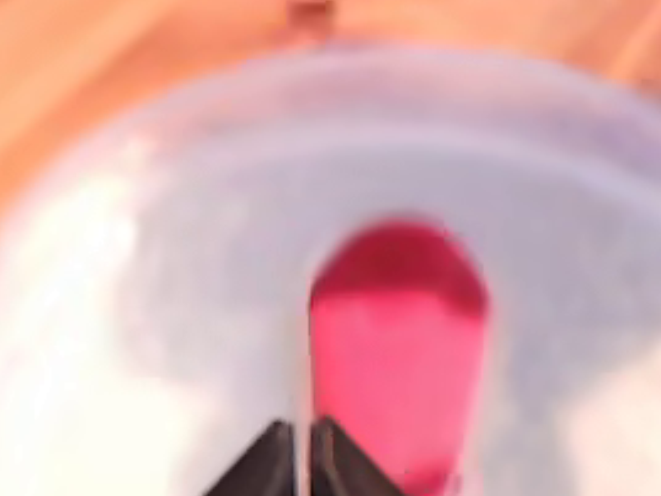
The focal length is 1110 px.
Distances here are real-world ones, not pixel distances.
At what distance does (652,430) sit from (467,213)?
65 mm

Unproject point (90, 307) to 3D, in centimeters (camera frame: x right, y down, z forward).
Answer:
(-5.4, 1.3, 24.8)

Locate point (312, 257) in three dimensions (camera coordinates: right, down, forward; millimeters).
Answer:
(-4, 2, 261)

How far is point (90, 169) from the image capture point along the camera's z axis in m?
0.264

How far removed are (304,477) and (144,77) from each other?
0.727 ft

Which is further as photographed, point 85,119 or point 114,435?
point 85,119

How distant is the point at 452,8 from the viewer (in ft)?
1.120

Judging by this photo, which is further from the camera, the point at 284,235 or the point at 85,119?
the point at 85,119

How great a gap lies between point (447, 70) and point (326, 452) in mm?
181

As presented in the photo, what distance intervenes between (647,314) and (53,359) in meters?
0.130

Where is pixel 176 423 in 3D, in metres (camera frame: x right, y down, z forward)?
(-0.033, 0.037, 0.235)

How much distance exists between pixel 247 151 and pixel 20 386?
0.079 m

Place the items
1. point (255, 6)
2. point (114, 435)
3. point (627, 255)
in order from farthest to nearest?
point (255, 6), point (627, 255), point (114, 435)

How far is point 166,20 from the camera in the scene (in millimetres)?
339

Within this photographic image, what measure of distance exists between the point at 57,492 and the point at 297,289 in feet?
0.229

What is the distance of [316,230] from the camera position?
26.4 cm

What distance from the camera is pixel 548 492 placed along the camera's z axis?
0.742 ft

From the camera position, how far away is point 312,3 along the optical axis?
344 mm

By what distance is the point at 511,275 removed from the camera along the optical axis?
0.258 m

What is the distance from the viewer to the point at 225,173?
268 mm

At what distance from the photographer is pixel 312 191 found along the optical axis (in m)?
0.268

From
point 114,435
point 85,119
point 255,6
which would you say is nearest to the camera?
point 114,435

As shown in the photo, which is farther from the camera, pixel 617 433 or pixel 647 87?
pixel 647 87
